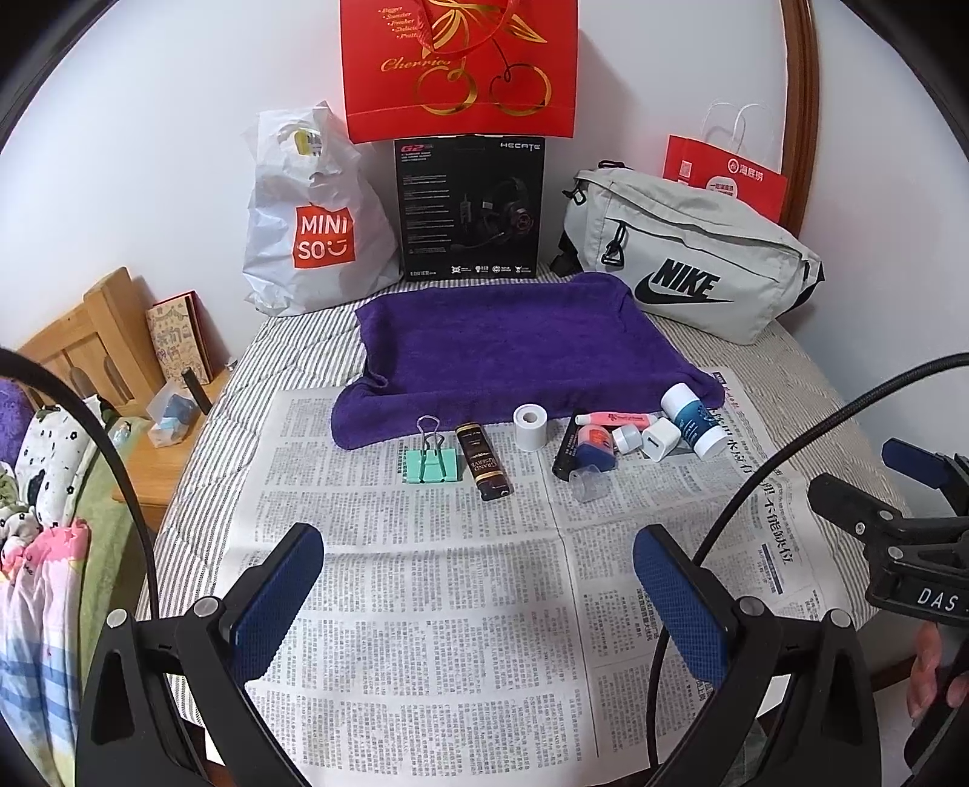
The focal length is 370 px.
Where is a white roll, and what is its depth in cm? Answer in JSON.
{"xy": [532, 427], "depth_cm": 30.3}
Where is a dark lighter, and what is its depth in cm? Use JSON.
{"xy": [483, 462], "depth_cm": 30.4}
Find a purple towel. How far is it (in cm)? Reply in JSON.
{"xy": [515, 339], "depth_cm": 43.3}
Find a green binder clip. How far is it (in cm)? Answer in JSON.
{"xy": [432, 464], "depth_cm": 30.0}
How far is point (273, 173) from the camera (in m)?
0.326
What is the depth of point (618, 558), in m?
0.242
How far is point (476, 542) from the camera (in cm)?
25.8
